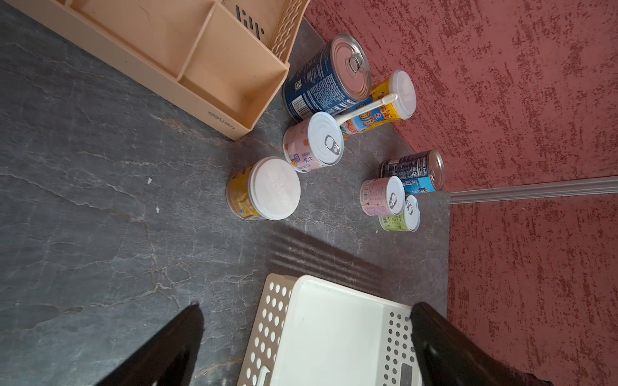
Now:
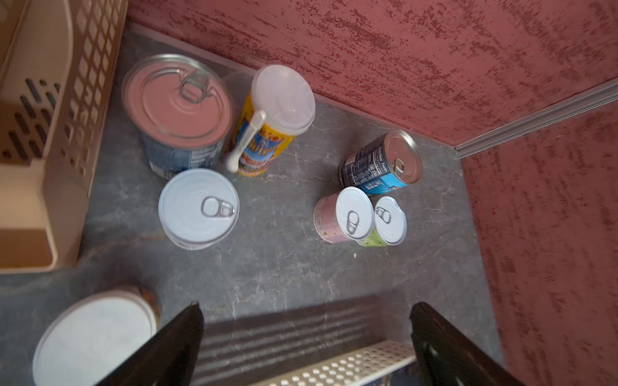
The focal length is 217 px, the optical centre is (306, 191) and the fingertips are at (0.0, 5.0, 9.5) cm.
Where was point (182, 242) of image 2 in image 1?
[313, 154]
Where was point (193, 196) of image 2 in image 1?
[323, 130]
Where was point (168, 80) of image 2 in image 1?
[346, 51]
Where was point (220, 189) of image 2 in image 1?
[336, 135]
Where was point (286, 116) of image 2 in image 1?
[405, 104]
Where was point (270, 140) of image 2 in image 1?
[382, 115]
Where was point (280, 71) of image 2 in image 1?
[406, 76]
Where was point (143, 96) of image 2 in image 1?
[336, 53]
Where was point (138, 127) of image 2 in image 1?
[332, 65]
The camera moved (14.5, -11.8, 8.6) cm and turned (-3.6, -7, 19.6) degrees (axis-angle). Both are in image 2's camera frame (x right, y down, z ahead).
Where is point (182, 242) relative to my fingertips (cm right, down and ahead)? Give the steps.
In image 1: (313, 154)
Lens distortion: small
With the camera's turn undone = (313, 154) rotated by (3.6, 7, -19.6) degrees = (324, 135)
Disparity in x = 324 - 182 = 142 px
Pixels from centre = 324 - 306 = 18 px
Depth = (focal length * move right - pixels from centre * move ahead) / disparity = (217 * 14.5 - 18 * 8.6) / 142 = (3146.5 - 154.8) / 142 = 2991.7 / 142 = 21.1 cm
Right of the camera ~ -12.1 cm
Down from the camera ~ 4.6 cm
Offset = (right, down, depth) - fingertips = (-12.1, 4.6, 21.1) - (0.0, 5.0, 9.5) = (-12.1, -0.4, 11.6) cm
Is that point where the fingertips would close? no
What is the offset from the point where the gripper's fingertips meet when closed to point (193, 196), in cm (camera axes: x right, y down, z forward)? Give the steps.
In image 1: (323, 130)
Lens distortion: small
With the camera's turn undone = (323, 130) rotated by (3.6, 7, -19.6) degrees = (325, 108)
Disparity in x = 325 - 193 = 132 px
Pixels from centre = 325 - 306 = 19 px
Depth = (focal length * move right - pixels from centre * move ahead) / disparity = (217 * 14.5 - 19 * 8.6) / 132 = (3146.5 - 163.4) / 132 = 2983.1 / 132 = 22.6 cm
Right of the camera = (x - centre x) * depth / focal length = (193 - 306) * 22.6 / 217 = -11.8 cm
Down from the camera = (y - centre y) * depth / focal length = (196 - 191) * 22.6 / 217 = 0.5 cm
Offset = (right, down, depth) - fingertips = (-11.8, 0.5, 22.6) - (0.0, 5.0, 9.5) = (-11.8, -4.5, 13.1) cm
Is that point where the fingertips would close? no
